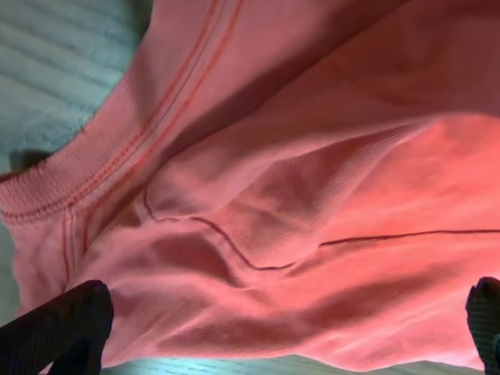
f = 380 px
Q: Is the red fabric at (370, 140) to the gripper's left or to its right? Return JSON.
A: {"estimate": "right"}
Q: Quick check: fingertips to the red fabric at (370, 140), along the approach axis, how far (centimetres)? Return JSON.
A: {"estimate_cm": 5}
